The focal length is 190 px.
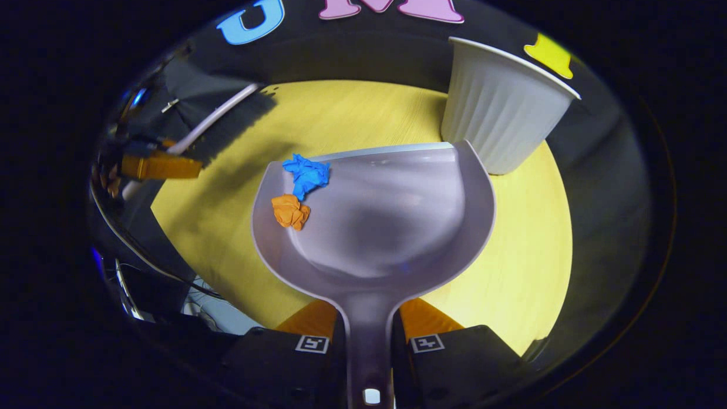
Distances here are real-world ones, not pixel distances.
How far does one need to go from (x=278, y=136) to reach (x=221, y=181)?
0.459ft

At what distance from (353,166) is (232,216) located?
189 mm

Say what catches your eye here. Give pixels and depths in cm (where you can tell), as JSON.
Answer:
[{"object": "blue paper wad", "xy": [306, 173], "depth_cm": 18.3}, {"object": "lilac dustpan", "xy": [390, 220], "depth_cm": 16.4}, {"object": "white ribbed bin", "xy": [501, 109], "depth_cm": 13.6}, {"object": "broom", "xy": [207, 124]}, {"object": "orange wad", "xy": [289, 210], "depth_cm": 17.2}]

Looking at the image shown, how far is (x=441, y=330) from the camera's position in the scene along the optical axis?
0.07 m

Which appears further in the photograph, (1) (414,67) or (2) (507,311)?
(1) (414,67)

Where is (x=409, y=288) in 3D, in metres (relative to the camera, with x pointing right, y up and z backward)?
(0.032, -0.068, -0.120)

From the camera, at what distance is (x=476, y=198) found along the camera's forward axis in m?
0.14

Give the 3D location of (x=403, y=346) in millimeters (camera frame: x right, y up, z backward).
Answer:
(18, -75, -63)

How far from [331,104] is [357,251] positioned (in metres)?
0.33

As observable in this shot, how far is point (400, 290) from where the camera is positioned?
0.12 m

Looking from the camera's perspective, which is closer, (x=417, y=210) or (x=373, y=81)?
(x=417, y=210)

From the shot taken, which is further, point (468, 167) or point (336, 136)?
point (336, 136)

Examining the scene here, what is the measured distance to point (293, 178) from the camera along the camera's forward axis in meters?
0.19

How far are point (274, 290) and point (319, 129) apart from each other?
277 mm

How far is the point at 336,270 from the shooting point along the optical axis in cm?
15.1

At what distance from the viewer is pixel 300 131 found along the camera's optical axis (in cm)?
29.3

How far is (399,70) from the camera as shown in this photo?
13.14 inches

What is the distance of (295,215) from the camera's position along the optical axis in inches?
6.77
